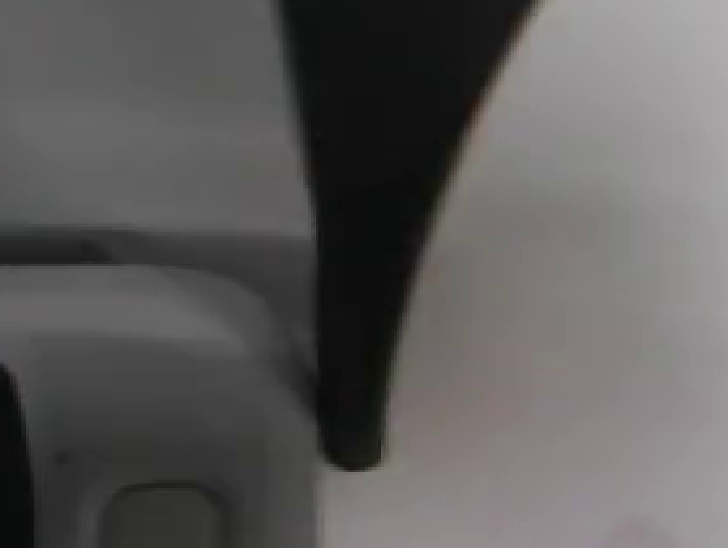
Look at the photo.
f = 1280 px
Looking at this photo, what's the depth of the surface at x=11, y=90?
The surface at x=11, y=90 sits about 17.9 cm away.
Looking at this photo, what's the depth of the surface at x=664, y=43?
The surface at x=664, y=43 sits about 18.7 cm away.
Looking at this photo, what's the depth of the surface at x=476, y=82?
The surface at x=476, y=82 sits about 11.0 cm away.
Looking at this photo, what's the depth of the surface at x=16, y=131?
The surface at x=16, y=131 sits about 17.7 cm away.
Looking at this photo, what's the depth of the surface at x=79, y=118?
The surface at x=79, y=118 sits about 17.8 cm away.
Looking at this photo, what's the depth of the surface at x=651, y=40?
The surface at x=651, y=40 sits about 18.7 cm away.
